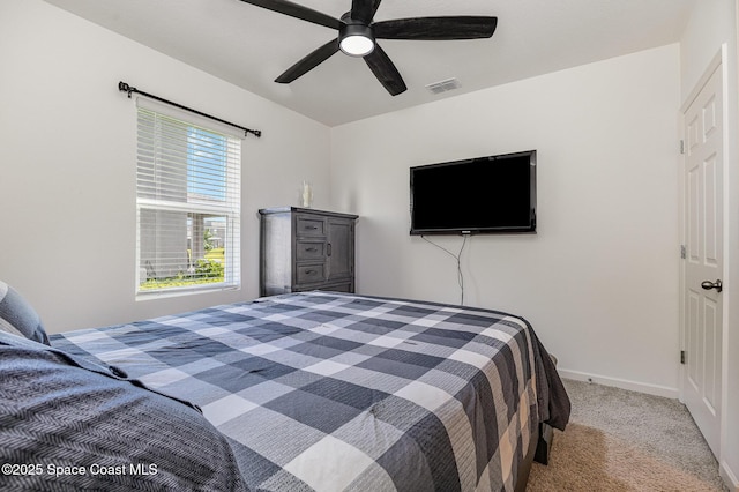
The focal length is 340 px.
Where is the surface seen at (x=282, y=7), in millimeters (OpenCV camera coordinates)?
(-459, -1255, 1774)

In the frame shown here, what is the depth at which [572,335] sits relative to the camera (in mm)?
2941

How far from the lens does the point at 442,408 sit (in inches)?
33.0

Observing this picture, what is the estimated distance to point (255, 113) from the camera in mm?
3508

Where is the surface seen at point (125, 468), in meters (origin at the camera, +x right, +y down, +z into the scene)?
(-0.28, 0.26, 0.39)

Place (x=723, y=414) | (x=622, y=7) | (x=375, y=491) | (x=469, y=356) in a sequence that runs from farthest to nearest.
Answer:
(x=622, y=7), (x=723, y=414), (x=469, y=356), (x=375, y=491)

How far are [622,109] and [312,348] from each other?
3.13 metres

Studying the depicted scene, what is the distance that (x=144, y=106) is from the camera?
2.64m

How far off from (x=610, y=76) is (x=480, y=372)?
3.02 metres

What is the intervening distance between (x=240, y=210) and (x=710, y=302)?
3.61m

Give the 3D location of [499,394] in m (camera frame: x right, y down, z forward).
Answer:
(0.43, 0.49, 1.11)

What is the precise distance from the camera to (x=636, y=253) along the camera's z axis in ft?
8.87

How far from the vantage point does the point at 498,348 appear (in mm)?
1286

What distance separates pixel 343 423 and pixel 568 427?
81.1 inches

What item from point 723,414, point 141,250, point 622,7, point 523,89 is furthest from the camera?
point 523,89

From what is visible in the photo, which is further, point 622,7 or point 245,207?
point 245,207

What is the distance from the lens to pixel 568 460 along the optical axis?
70.9 inches

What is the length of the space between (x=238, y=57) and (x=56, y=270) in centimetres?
208

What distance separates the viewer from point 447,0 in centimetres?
215

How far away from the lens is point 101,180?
2.41m

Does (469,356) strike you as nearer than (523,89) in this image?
Yes

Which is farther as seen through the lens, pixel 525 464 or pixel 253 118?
pixel 253 118

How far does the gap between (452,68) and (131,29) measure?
2529 mm
